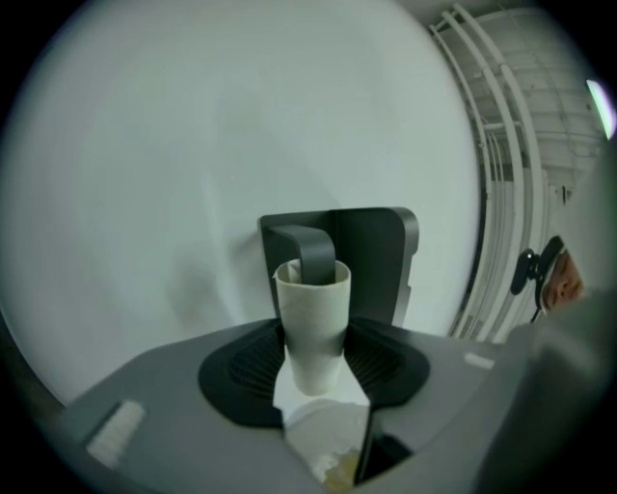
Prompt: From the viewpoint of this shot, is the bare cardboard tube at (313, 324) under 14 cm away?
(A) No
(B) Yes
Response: (B)

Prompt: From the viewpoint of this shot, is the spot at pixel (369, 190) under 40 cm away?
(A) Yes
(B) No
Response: (A)

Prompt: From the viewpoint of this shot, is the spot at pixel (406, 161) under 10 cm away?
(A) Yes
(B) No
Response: (B)

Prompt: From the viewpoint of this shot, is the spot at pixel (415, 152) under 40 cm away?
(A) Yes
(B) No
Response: (A)

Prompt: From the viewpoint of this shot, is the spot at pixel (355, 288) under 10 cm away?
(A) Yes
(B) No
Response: (B)

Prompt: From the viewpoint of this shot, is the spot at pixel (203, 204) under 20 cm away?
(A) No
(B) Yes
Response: (B)

